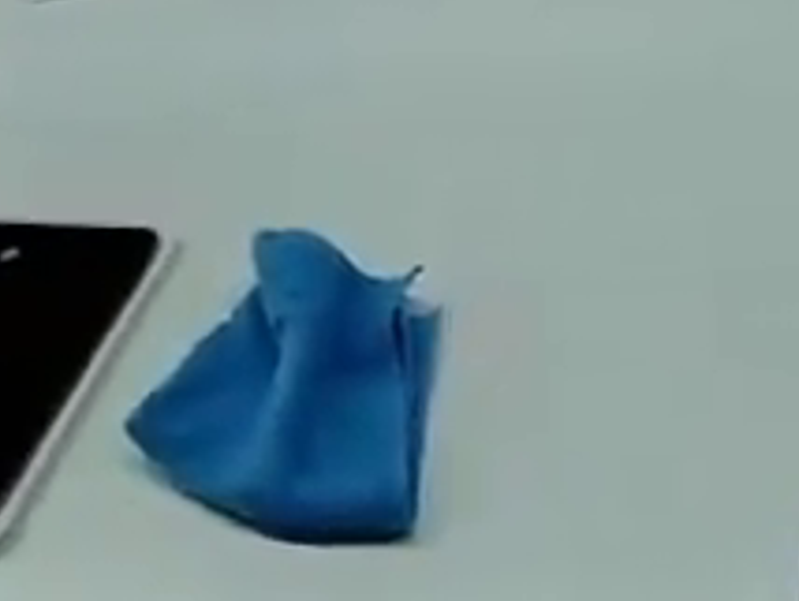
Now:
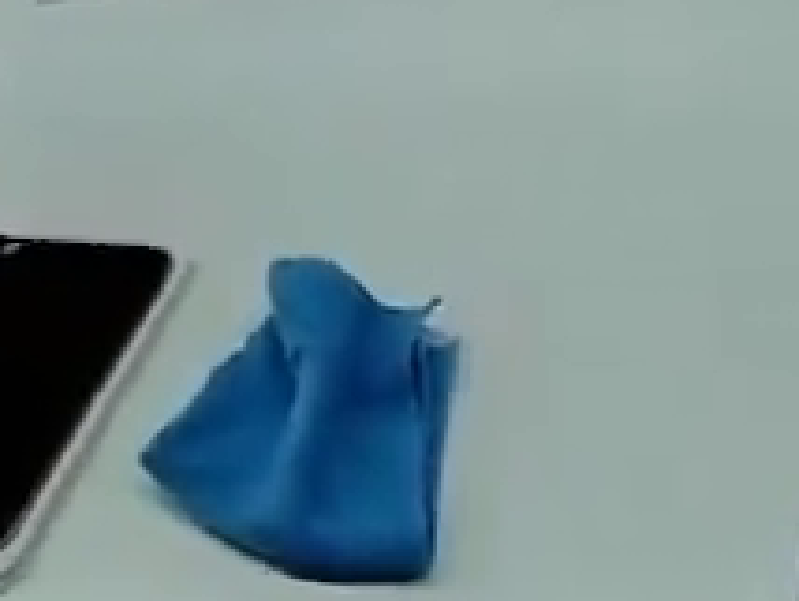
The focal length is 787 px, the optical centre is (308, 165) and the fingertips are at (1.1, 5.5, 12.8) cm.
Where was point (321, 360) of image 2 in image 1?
[305, 326]
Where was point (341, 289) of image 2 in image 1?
[325, 258]
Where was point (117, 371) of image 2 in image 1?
[103, 348]
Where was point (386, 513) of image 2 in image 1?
[369, 474]
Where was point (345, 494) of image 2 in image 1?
[328, 457]
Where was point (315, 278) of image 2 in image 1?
[299, 248]
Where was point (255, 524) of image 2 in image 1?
[239, 488]
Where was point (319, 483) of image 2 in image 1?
[302, 446]
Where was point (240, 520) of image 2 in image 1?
[224, 485]
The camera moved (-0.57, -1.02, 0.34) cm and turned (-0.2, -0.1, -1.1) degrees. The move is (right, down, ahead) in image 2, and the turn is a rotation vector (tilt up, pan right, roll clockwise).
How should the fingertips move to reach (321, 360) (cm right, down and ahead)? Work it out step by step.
Match in image 1: (305, 326)
Lens distortion: small
Corrected for the turn = (305, 326) rotated by (0.2, 0.1, 1.1) degrees = (303, 323)
Parallax in y = 323 - 360 = -37 px
Pixels from centre = 323 - 165 = 158 px
Depth = (focal length * move down - pixels from centre * move ahead) / parallax = (787 * (-1.02) - 158 * 0.34) / (-37) = (-802.74 - 53.72) / (-37) = -856.46 / (-37) = 23.1 cm
Right of the camera ≈ 0.4 cm
Down from the camera ≈ 5.9 cm
From the fingertips = (right, down, depth) - fingertips = (0.4, 5.9, 23.1) - (1.1, 5.5, 12.8) = (-0.7, 0.4, 10.3) cm
Is that point where the fingertips would close? no
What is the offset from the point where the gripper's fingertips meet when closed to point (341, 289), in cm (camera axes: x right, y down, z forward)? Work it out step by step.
Match in image 1: (325, 258)
Lens distortion: small
Corrected for the turn = (325, 258) rotated by (0.2, 0.1, 1.1) degrees = (325, 256)
Parallax in y = 256 - 289 = -33 px
Pixels from centre = 256 - 165 = 91 px
Depth = (focal length * move down - pixels from centre * move ahead) / parallax = (787 * (-1.02) - 91 * 0.34) / (-33) = (-802.74 - 30.94) / (-33) = -833.68 / (-33) = 25.3 cm
Right of the camera = (x - centre x) * depth / focal length = (341 - 308) * 25.3 / 787 = 1.1 cm
Down from the camera = (y - centre y) * depth / focal length = (289 - 165) * 25.3 / 787 = 4.0 cm
From the fingertips = (right, down, depth) - fingertips = (1.1, 4.0, 25.3) - (1.1, 5.5, 12.8) = (0.0, -1.5, 12.5) cm
Is that point where the fingertips would close? no
